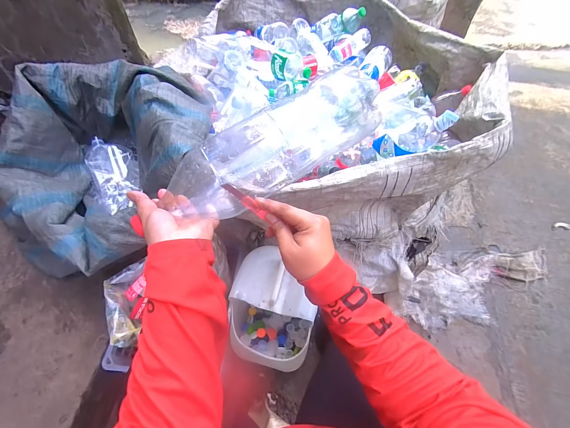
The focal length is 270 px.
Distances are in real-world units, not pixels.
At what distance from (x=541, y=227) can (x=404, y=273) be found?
1024mm

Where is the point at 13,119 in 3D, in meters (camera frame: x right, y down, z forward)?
(-0.674, -0.233, 0.664)

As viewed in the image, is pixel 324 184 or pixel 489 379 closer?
pixel 324 184

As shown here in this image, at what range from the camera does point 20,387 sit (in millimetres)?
677

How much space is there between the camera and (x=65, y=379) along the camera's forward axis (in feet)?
2.262

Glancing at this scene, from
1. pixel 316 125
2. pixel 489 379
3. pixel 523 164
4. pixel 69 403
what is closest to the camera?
pixel 316 125

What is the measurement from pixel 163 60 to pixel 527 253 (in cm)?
179.4

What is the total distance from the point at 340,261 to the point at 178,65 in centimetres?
107.7

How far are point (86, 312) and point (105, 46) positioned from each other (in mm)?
1188

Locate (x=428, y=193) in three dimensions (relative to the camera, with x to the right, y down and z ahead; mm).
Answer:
(328, -46, 612)

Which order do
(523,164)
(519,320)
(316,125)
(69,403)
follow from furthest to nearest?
(523,164) > (519,320) > (69,403) > (316,125)

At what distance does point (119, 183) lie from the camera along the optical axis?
2.635 feet

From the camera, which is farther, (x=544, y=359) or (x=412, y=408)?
(x=544, y=359)

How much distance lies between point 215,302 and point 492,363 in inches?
47.44

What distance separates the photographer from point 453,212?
1.414 meters

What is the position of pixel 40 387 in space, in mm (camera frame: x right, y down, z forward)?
(-617, 437, 675)

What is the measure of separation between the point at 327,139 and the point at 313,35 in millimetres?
812

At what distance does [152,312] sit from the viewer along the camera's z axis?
0.261m

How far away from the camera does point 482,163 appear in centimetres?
60.3

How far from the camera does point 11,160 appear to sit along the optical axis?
0.680 meters

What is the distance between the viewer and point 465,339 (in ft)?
3.470

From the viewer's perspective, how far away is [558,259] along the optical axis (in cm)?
125.2
